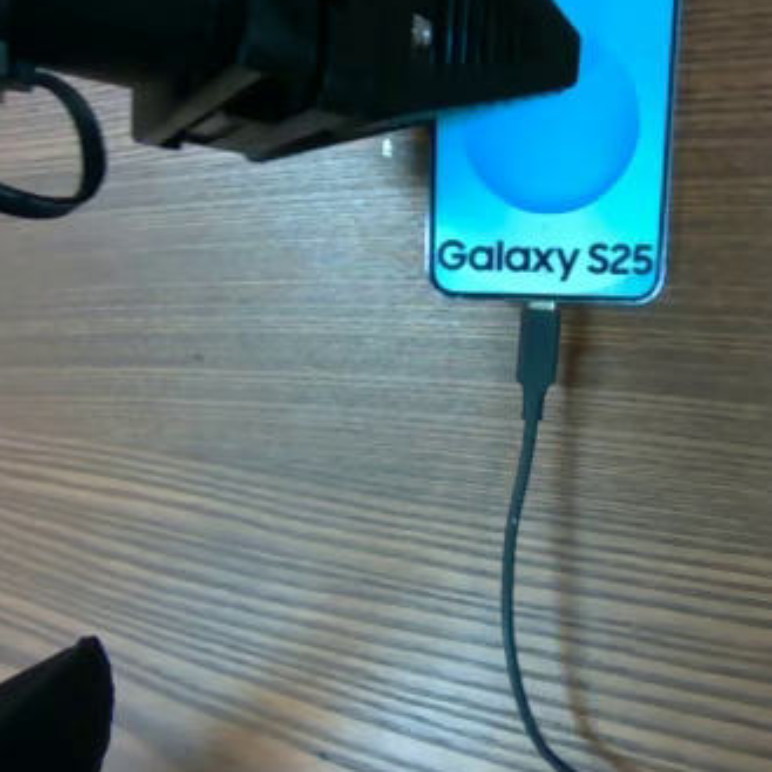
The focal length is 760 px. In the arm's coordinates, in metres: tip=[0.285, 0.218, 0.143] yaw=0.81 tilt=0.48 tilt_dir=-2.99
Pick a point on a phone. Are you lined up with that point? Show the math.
Phone: pixel (550, 163)
Going straight down, the gripper lands at: (672, 457)
Offset right in the picture ≈ -0.038 m
Offset up in the picture ≈ 0.088 m
Picture right, in the arm's axes = (cos(yaw), sin(yaw)) = (cos(0.81), sin(0.81)) = (0.689, 0.724)
Picture up, in the arm's axes = (-sin(yaw), cos(yaw)) = (-0.724, 0.689)
Move = offset right × picture right + offset up × picture up = -0.038 × (0.689, 0.724) + 0.088 × (-0.724, 0.689) = (-0.090, 0.033) m
Goal = tip + move = (0.285, 0.218) + (-0.090, 0.033) = (0.195, 0.251) m
Length of the move = √((-0.090)² + 0.033²) = 0.096 m
Lined up (within 0.02 m)? 0.096 ≥ 0.02, so no
